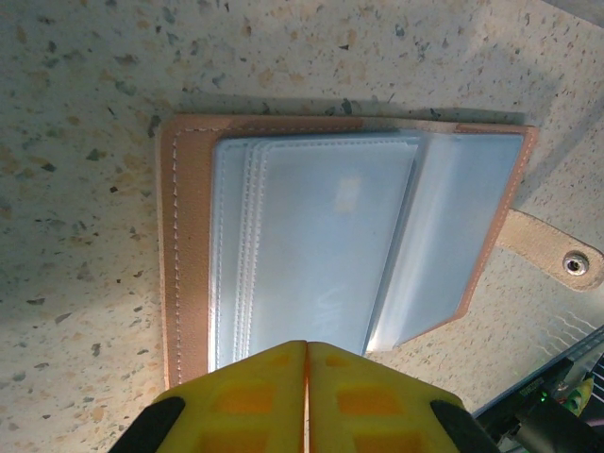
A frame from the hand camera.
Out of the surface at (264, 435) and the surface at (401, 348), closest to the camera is the surface at (264, 435).
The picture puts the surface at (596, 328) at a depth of 48.8 cm.
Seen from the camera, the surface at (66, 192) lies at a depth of 7.8 cm.
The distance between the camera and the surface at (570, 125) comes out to 18.9 cm.
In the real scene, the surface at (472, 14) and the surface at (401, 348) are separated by 15.6 cm, point to point.
